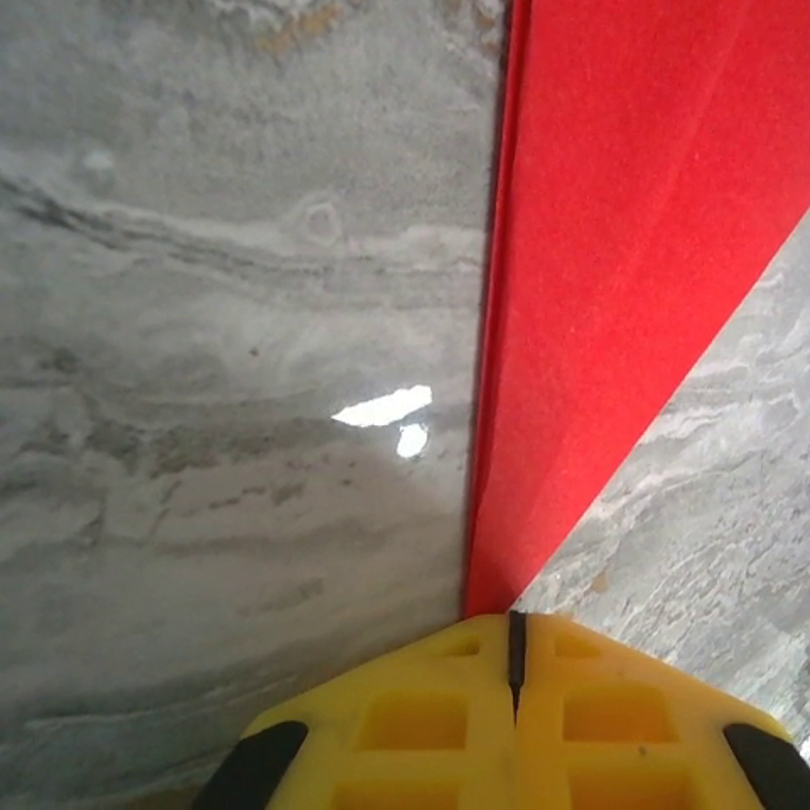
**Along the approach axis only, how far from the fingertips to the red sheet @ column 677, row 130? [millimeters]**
The fingertips would draw level with the red sheet @ column 677, row 130 after a forward move of 19 millimeters.

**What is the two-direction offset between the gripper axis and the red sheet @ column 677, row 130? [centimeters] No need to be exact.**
The alignment correction needed for the red sheet @ column 677, row 130 in the gripper's frame is 2 centimeters right and 7 centimeters up.

